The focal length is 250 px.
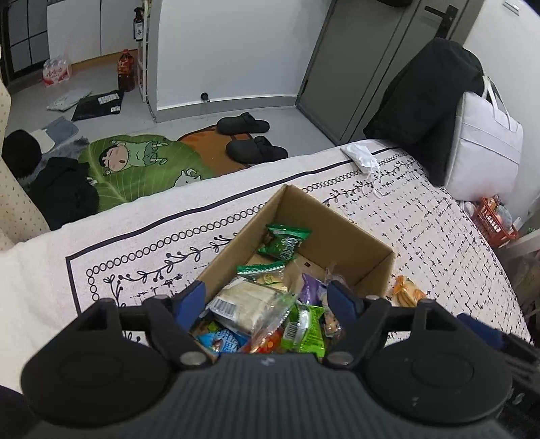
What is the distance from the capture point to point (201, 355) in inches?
2.42

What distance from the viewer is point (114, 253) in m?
0.284

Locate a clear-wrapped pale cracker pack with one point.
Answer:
[246, 301]

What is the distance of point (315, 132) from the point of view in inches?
56.02

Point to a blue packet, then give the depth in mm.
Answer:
(219,341), 218 mm

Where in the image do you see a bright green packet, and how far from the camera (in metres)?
(305, 326), 0.216 metres

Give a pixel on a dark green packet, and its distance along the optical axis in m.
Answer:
(285, 241), 0.300 m

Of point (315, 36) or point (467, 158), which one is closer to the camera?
point (467, 158)

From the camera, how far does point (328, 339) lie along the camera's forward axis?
0.249 metres

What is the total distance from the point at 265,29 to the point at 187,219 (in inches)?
47.59

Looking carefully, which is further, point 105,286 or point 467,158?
point 467,158

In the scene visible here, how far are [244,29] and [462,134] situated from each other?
1083 mm

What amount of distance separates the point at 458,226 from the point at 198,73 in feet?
4.117

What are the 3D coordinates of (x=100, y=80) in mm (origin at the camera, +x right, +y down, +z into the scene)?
(-1204, -1040, 1293)

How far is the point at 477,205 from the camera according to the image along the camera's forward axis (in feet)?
1.734

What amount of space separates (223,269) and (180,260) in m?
0.096

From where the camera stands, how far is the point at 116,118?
110.7 centimetres

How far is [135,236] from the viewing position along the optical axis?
30.4cm

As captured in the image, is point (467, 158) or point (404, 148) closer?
point (467, 158)

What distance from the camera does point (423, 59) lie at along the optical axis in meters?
0.456

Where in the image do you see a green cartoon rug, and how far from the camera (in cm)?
(135,165), 94.8 cm

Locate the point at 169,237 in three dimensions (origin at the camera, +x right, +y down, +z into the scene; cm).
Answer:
(-12.9, 1.8, 31.8)
